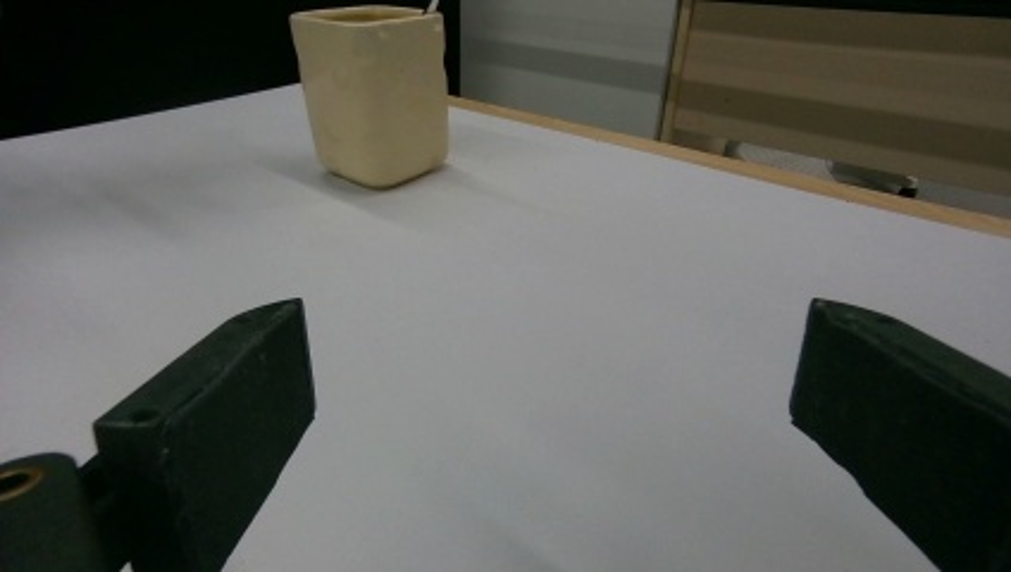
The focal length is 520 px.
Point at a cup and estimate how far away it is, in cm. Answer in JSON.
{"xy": [370, 48], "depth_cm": 31.4}
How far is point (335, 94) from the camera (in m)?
0.34
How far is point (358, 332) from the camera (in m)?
0.23
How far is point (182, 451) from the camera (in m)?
0.06
